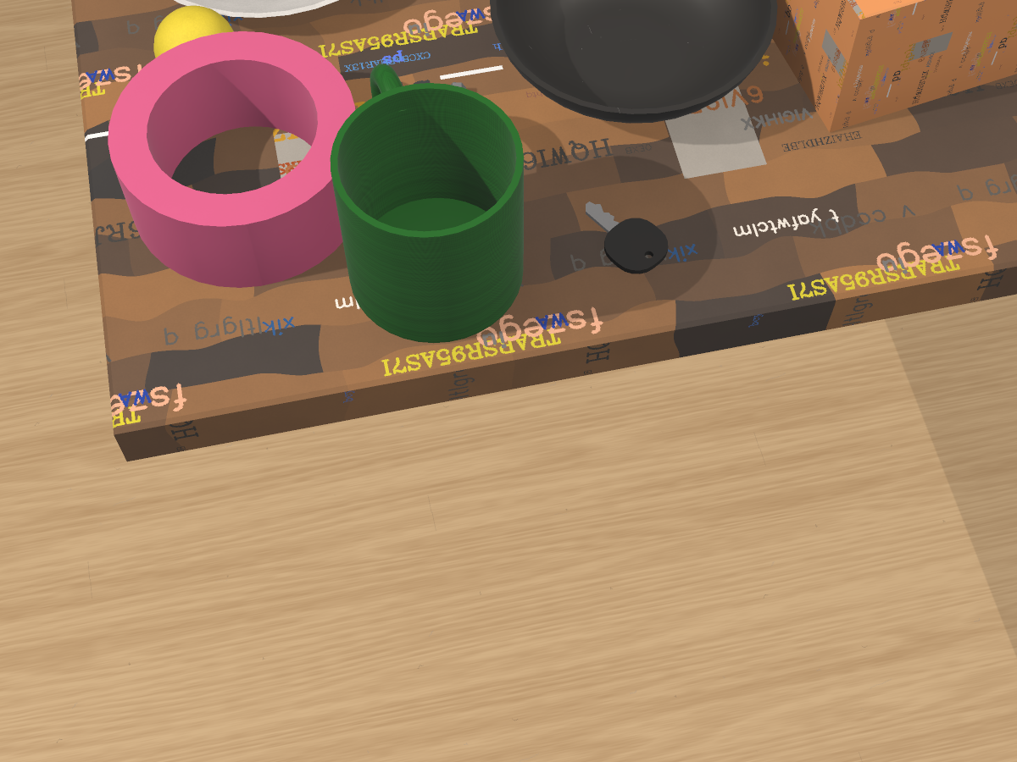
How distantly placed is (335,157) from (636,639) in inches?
40.14

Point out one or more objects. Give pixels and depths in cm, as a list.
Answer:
- key [630,241]: 71.5 cm

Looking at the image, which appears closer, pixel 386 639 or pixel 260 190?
pixel 260 190

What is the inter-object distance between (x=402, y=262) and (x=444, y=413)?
3.514 feet

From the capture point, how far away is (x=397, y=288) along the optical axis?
2.160 ft

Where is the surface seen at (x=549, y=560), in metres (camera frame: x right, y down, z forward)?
(0.043, 0.187, 1.620)

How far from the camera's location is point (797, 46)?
0.753m

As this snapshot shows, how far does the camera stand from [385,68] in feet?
2.232

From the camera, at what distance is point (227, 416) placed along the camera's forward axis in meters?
0.680

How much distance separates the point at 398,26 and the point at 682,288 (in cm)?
20.7

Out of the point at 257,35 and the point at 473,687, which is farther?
the point at 473,687

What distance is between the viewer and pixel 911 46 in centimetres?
71.2

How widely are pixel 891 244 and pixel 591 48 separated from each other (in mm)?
177

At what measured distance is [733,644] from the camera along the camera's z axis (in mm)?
1573

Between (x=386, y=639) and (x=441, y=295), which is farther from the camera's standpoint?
(x=386, y=639)

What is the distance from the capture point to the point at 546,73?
757 millimetres

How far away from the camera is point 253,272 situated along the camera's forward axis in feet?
2.291

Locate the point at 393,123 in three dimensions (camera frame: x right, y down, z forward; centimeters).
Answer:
(-5.0, -11.2, 67.4)
